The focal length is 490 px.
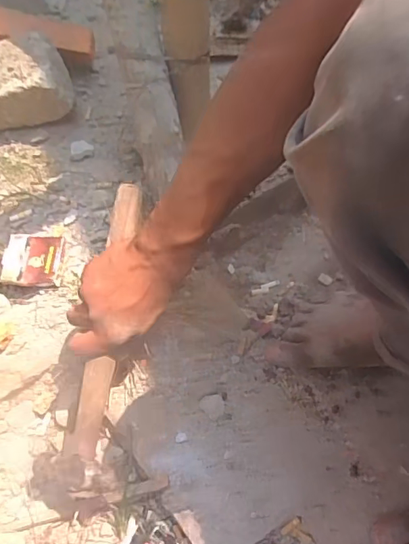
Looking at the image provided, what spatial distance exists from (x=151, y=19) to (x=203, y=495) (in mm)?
542

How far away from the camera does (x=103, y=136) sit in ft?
2.571

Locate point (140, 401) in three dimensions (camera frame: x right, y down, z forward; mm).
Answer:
(-77, 164, 572)

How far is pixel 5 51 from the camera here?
0.765m

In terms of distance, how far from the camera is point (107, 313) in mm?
479

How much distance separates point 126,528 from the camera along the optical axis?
0.530 metres

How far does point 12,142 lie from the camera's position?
0.794 meters

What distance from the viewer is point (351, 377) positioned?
1.893 ft

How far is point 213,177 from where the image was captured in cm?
42.7

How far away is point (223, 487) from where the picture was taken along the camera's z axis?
0.519 m

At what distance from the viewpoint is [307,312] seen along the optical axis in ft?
1.955

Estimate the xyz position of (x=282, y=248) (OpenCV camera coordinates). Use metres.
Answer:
(0.124, -0.025, 0.789)

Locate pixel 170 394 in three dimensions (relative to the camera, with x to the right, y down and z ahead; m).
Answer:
(-0.041, 0.156, 0.574)

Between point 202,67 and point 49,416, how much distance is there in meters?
0.465
